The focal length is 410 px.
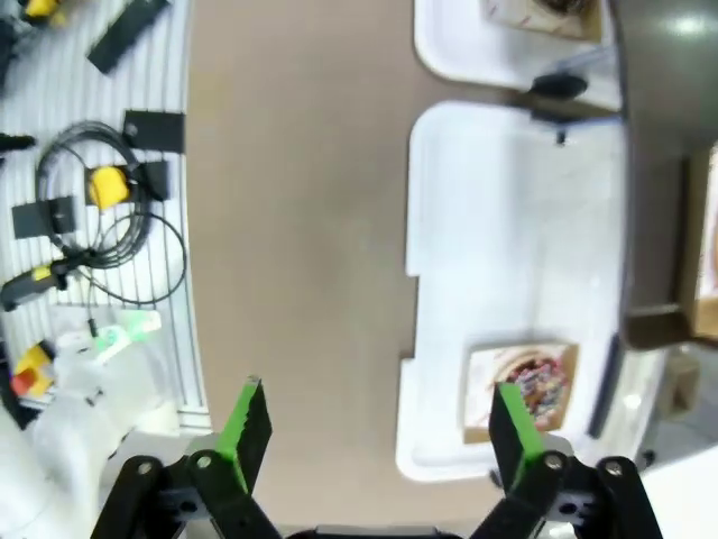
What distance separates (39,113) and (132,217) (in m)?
0.281

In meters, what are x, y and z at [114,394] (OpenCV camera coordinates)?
(-0.343, 0.162, 0.483)

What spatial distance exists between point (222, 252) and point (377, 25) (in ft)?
0.977

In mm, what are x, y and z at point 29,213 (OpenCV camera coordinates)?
(-563, -111, 524)

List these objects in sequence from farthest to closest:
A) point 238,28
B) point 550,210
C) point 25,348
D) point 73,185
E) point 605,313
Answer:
point 25,348 > point 73,185 > point 605,313 > point 550,210 > point 238,28

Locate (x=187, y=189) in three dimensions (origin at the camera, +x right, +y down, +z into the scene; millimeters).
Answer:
(-187, -98, 410)

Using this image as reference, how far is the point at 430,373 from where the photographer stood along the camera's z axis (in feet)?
1.524

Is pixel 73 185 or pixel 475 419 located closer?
pixel 475 419

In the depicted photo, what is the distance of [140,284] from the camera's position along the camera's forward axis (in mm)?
579

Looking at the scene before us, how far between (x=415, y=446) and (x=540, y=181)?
1.165 ft

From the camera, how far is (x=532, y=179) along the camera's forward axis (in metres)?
0.414

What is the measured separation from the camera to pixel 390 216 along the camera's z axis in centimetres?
42.6

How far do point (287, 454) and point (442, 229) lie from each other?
0.344m

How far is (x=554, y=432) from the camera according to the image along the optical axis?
49.1 centimetres

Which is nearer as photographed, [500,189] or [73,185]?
[500,189]

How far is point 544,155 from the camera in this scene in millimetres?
408

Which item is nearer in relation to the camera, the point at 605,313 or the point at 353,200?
the point at 353,200

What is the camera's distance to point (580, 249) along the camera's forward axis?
438mm

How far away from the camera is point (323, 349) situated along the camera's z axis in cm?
46.1

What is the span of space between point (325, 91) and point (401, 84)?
0.079 metres

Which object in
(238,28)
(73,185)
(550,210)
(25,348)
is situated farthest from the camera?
(25,348)

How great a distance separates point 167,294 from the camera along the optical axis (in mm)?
585

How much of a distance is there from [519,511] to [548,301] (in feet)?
1.398
